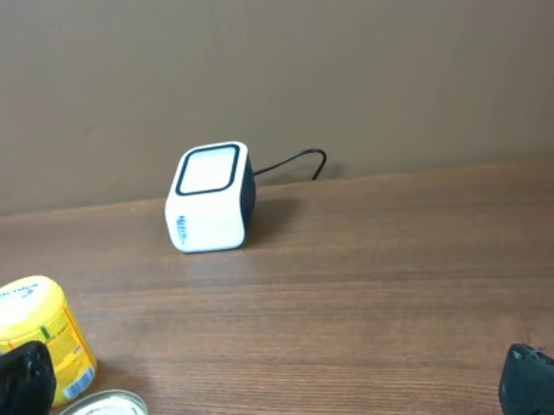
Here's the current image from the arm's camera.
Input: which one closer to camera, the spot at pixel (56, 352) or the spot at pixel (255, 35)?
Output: spot at pixel (56, 352)
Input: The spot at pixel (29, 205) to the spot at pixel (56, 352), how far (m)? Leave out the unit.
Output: 0.532
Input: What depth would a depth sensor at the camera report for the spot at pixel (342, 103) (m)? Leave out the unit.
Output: 0.608
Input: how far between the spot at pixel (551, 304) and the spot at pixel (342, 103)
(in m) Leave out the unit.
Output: 0.353
